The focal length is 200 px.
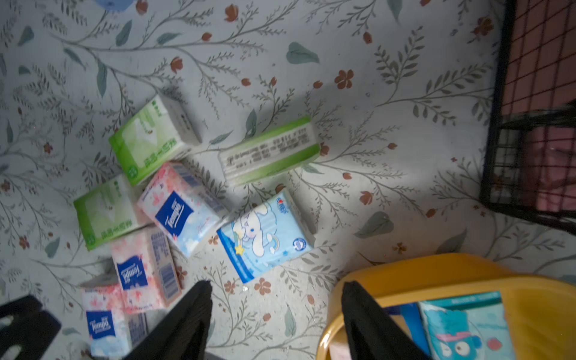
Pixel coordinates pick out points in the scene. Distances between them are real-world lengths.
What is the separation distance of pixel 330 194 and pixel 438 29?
0.518ft

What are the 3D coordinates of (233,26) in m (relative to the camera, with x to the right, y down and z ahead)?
(-0.046, -0.141, 0.205)

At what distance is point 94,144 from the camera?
24.6cm

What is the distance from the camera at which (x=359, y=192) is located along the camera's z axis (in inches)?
7.32

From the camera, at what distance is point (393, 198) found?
0.181 meters

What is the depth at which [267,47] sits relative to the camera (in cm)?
19.9

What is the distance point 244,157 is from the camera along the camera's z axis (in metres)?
0.151

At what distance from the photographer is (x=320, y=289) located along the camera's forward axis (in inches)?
7.74

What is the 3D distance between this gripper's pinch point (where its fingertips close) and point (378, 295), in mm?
71

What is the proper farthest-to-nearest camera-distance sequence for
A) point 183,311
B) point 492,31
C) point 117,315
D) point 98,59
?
point 98,59 > point 117,315 > point 492,31 > point 183,311

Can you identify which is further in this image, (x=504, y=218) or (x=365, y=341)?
(x=504, y=218)

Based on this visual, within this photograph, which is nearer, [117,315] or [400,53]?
[400,53]

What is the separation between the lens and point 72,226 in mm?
258

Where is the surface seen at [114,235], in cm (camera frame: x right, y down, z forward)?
(-16.7, 5.6, 20.5)

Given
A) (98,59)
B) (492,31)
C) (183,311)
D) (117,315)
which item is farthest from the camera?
(98,59)

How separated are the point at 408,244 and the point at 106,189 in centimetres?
29.6

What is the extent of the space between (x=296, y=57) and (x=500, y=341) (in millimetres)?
258

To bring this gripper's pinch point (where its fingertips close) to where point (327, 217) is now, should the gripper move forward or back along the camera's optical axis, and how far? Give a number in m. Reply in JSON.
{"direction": "forward", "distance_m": 0.098}

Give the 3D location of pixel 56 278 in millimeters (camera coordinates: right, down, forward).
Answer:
(-293, 126, 266)

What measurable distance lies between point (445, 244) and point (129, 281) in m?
0.299

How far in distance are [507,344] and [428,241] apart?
0.233 feet

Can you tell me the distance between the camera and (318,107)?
0.191m

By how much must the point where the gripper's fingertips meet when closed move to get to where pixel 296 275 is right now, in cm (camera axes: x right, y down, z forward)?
(1.7, 4.1, 10.6)

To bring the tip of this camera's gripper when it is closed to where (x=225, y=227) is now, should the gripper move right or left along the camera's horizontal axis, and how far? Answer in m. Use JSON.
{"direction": "left", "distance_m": 0.050}

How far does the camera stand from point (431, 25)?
170 mm

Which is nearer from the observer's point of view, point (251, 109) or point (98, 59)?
point (251, 109)

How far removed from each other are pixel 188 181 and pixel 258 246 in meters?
0.091
